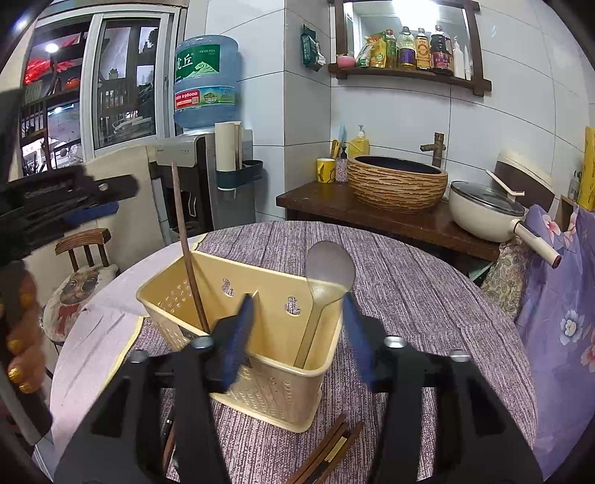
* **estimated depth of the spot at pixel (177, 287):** 17 centimetres
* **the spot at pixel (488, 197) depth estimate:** 49 centimetres
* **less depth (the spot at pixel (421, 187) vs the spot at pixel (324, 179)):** the spot at pixel (421, 187)
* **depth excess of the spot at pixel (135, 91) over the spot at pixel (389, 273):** 25 centimetres
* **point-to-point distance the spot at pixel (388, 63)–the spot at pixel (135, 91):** 111 centimetres
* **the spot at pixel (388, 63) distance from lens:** 70 centimetres
